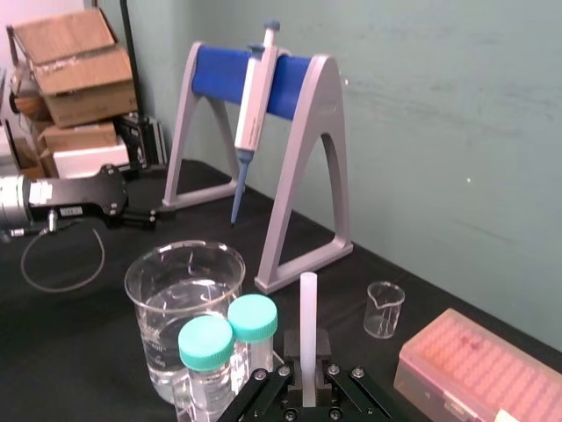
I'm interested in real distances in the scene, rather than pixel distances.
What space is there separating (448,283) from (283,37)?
2.366ft

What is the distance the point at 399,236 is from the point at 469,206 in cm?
18.2

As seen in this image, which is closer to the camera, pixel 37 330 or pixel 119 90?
pixel 37 330

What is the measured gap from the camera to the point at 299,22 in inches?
32.97

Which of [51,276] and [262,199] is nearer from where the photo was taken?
[51,276]

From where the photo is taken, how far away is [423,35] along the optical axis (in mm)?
628

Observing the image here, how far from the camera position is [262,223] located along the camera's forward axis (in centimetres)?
58.9

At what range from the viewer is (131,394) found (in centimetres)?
30.8

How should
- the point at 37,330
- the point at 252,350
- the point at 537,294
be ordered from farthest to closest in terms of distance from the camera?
the point at 537,294
the point at 37,330
the point at 252,350

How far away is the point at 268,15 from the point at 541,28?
25.07 inches

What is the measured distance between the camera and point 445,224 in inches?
27.72

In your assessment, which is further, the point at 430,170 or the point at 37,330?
the point at 430,170

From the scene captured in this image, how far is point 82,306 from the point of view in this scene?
15.85 inches

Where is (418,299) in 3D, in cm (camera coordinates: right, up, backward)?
(16.9, -10.5, -43.6)

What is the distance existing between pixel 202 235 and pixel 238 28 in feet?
2.47

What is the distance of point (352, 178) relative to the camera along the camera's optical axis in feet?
2.81

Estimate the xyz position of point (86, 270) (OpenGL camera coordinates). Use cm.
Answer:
(-26.6, -7.2, -46.1)

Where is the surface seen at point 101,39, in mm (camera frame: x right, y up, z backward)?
(-807, 782, -1510)

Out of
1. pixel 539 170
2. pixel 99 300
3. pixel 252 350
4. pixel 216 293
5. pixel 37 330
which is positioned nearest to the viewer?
pixel 252 350

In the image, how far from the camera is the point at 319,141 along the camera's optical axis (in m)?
0.90

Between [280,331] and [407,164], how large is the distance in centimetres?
49.6

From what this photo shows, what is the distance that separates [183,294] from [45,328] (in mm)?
176

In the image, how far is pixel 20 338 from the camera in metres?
0.36
